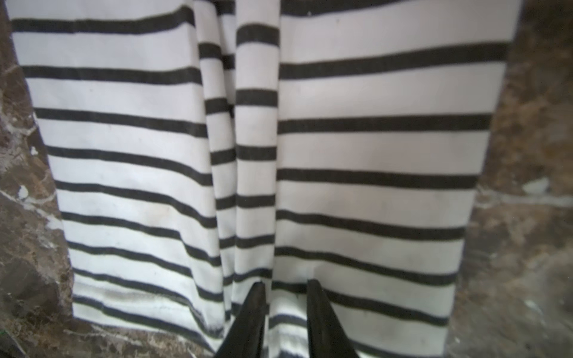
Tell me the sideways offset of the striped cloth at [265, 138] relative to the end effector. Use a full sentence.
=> In the left-right direction, the striped cloth at [265, 138] is displaced from the claw by 7 mm to the left.
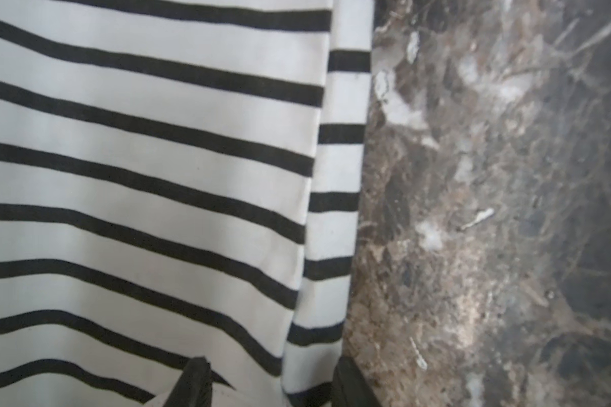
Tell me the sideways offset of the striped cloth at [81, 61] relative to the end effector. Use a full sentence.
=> In the left-right direction, the striped cloth at [81, 61] is displaced from the claw by 61 mm to the left.
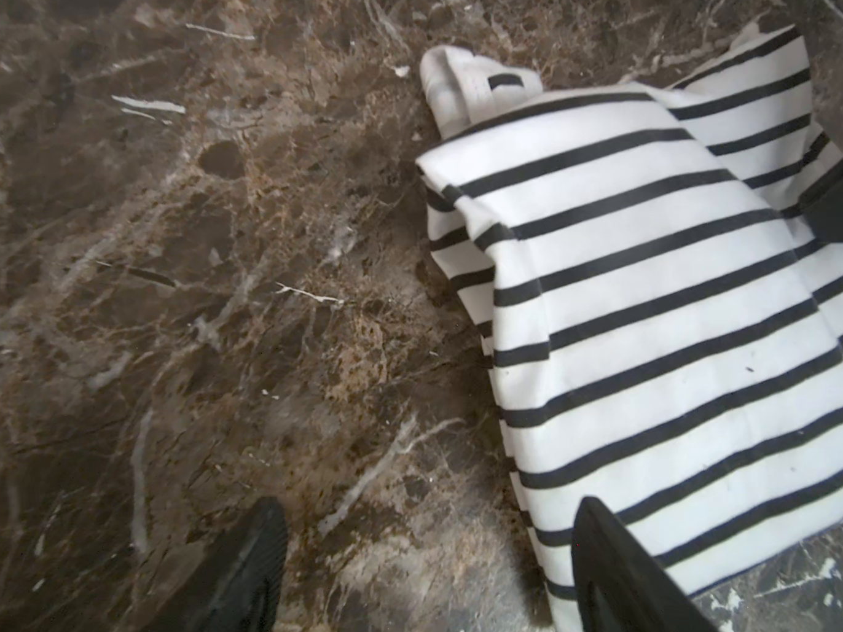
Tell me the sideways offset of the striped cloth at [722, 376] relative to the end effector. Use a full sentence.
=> In the left-right direction, the striped cloth at [722, 376] is displaced from the claw by 104 mm to the right.
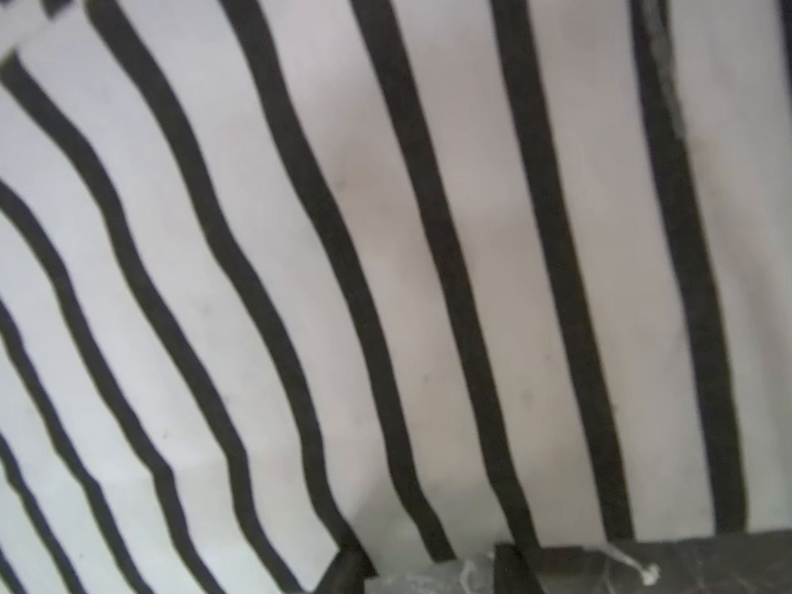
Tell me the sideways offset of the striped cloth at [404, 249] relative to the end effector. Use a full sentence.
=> In the left-right direction, the striped cloth at [404, 249] is displaced from the claw by 3 mm to the left.
